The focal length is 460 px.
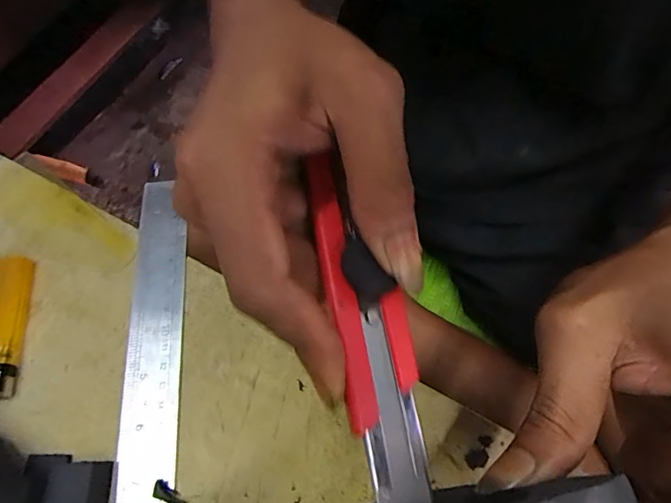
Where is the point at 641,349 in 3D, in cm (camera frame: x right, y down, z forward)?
(9.4, 3.0, 13.7)

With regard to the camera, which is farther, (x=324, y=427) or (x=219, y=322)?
(x=219, y=322)

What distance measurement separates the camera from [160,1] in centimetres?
109.7

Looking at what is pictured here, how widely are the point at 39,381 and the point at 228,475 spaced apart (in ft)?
0.38

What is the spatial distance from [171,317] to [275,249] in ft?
0.49

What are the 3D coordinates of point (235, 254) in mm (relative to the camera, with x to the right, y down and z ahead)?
(-28, 1, 133)

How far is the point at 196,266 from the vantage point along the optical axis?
0.893ft

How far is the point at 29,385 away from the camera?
0.837ft

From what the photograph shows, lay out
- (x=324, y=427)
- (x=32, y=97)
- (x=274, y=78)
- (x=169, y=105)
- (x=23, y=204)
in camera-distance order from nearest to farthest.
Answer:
1. (x=274, y=78)
2. (x=324, y=427)
3. (x=23, y=204)
4. (x=32, y=97)
5. (x=169, y=105)

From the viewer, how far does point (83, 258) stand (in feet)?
0.94

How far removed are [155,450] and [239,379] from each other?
0.05 meters

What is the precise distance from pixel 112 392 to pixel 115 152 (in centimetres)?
123.6

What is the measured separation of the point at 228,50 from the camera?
0.527 feet

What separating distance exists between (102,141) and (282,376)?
1303 mm

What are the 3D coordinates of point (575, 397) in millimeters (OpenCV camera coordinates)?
(76, 46, 142)

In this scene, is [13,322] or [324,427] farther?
[13,322]

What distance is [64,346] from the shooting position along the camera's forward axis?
26.3 cm

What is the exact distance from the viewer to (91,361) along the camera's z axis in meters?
0.26

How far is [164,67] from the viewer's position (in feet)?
4.51

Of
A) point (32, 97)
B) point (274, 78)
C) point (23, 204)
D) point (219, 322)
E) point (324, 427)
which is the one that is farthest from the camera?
point (32, 97)

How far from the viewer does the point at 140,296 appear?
0.26m

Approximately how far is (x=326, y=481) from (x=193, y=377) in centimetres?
8.5
